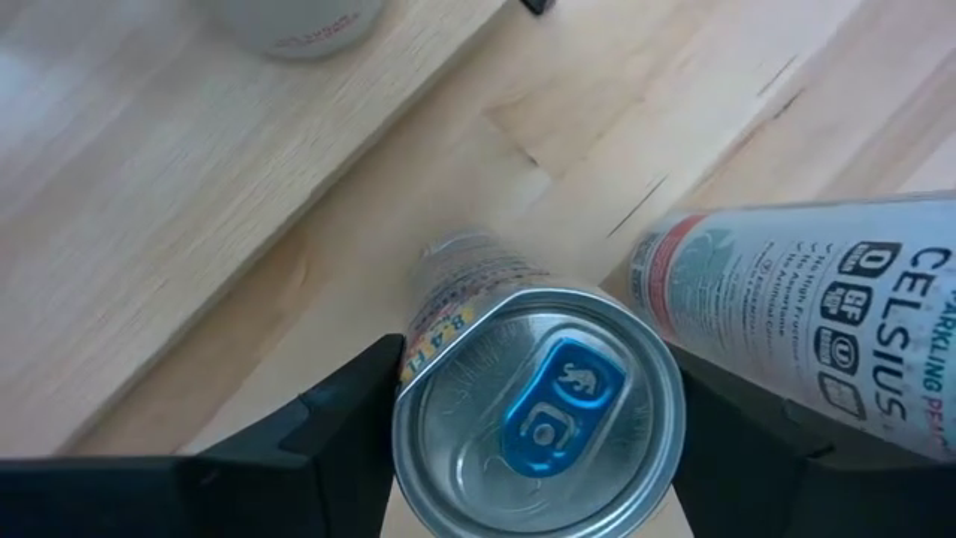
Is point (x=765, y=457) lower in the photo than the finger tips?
Yes.
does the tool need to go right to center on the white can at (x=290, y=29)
no
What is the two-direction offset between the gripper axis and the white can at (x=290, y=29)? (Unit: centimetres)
It's 7.5 centimetres left and 7.7 centimetres up.
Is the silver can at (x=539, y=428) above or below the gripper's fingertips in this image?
In the image, the silver can at (x=539, y=428) is below the gripper's fingertips.
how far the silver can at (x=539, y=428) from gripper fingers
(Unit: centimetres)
Around 2.6 centimetres to the silver can at (x=539, y=428).
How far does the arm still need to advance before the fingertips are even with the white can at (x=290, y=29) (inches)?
Around 3.2 inches forward.
